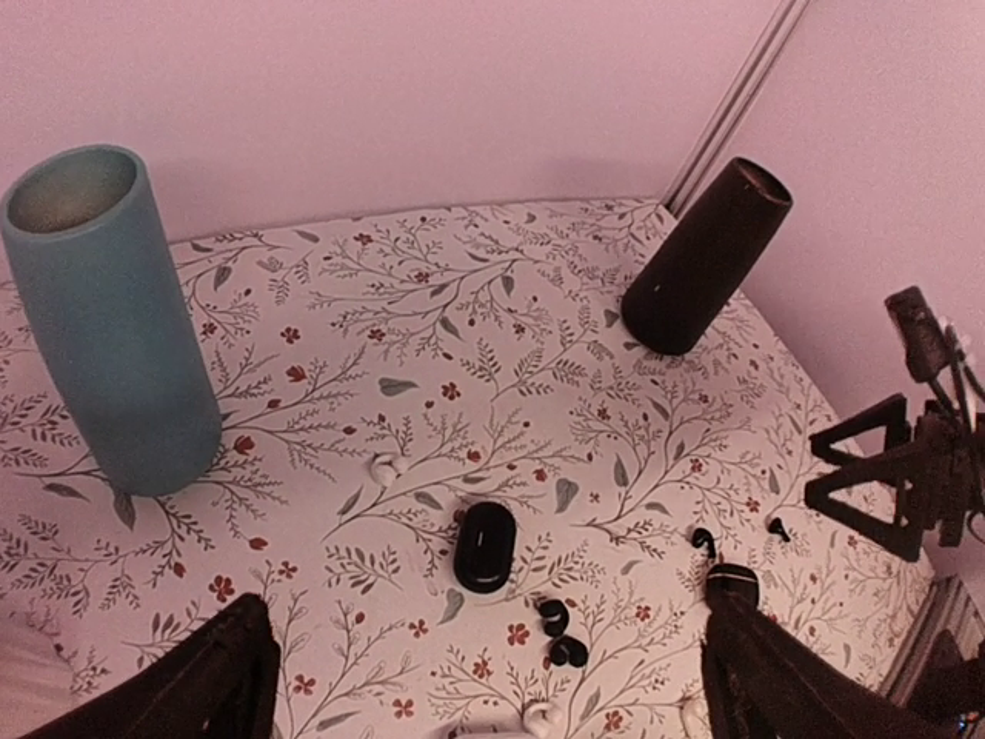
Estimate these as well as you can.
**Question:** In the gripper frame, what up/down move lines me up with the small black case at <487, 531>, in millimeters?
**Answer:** Down: 163mm.

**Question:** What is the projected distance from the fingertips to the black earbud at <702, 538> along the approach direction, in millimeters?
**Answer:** 241mm.

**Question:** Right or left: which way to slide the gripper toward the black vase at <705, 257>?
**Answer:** Right.

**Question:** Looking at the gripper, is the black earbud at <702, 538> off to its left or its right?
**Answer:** Right.

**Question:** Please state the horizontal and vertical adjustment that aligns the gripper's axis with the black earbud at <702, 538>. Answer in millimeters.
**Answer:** Right: 182mm, down: 222mm.

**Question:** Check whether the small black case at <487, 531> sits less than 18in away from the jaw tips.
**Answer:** Yes.

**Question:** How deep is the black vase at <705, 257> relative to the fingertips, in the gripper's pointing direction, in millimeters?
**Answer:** 392mm.

